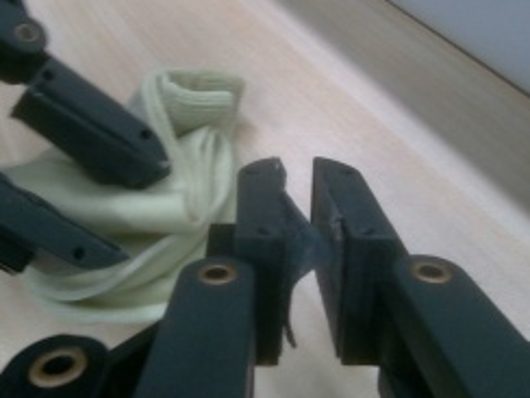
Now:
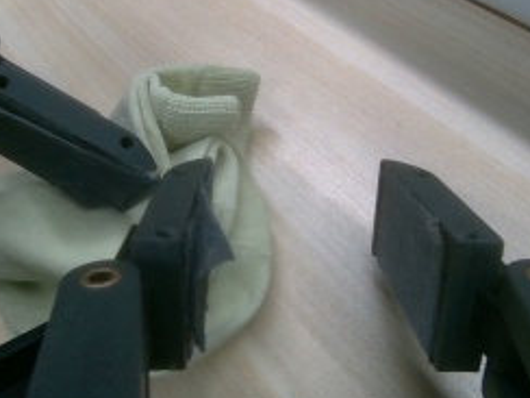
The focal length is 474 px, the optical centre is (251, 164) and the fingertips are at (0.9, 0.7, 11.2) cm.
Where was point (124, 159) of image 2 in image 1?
[143, 149]
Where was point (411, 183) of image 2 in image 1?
[333, 180]
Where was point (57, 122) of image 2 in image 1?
[90, 113]
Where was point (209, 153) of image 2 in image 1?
[208, 139]
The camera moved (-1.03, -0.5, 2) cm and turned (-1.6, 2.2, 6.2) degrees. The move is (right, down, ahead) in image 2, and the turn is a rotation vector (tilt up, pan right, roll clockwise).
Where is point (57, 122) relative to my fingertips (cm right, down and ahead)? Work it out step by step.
Match in image 1: (90, 113)
Lens distortion: small
Without the rotation = (90, 113) rotated by (1.6, -2.2, -6.2) degrees = (64, 118)
Parallax in x = 64 - 57 = 7 px, too small to triangulate
Depth by eye ≈ 8.8 cm
Right of the camera = (x - centre x) · depth / focal length = (57 - 251) · 8.8 / 474 = -3.6 cm
Down from the camera = (y - centre y) · depth / focal length = (122 - 164) · 8.8 / 474 = -0.8 cm
From the fingertips = (right, down, depth) - fingertips = (-3.6, -0.8, 8.8) - (0.9, 0.7, 11.2) = (-4.5, -1.5, -2.4) cm
Would the fingertips close on that exact spot? no
